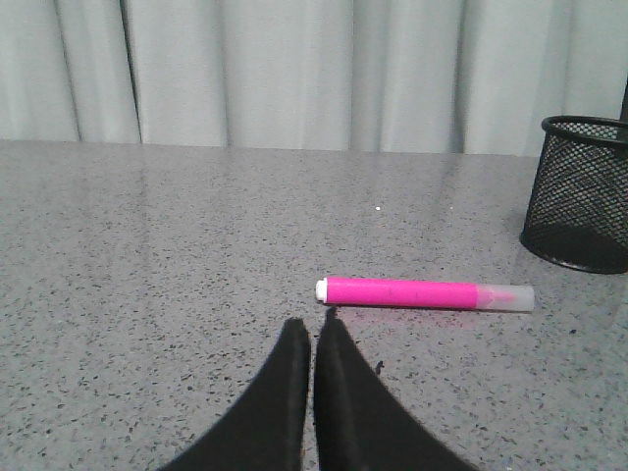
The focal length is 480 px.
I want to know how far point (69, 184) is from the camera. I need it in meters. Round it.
0.47 m
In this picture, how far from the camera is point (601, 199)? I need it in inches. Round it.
13 in
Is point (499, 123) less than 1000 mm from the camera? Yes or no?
Yes
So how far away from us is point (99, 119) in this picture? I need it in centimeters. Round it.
60 cm
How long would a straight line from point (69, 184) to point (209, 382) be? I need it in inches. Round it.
13 in
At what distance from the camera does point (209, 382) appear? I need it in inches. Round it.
9 in
